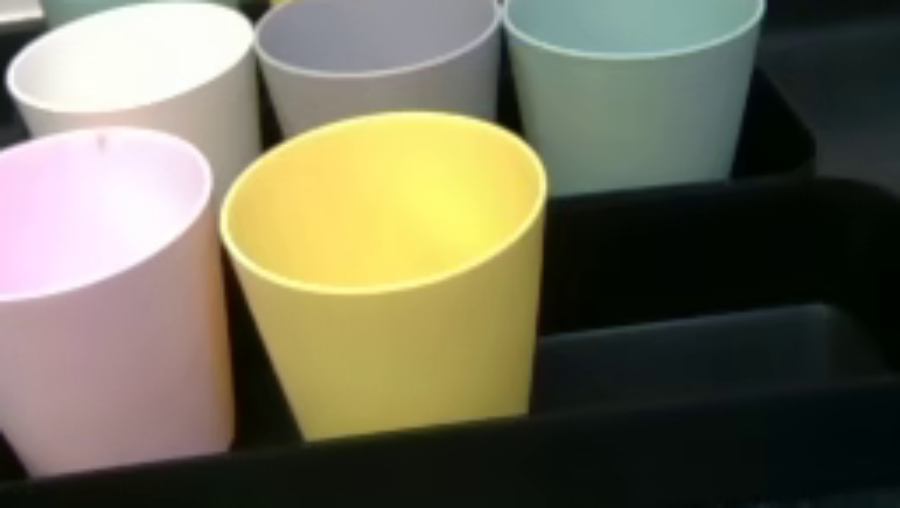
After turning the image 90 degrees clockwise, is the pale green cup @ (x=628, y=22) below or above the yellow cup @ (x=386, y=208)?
below
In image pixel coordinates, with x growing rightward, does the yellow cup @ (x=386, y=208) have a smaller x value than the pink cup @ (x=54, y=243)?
no
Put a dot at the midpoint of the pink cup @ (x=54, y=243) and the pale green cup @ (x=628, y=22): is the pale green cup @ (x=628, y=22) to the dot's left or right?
right
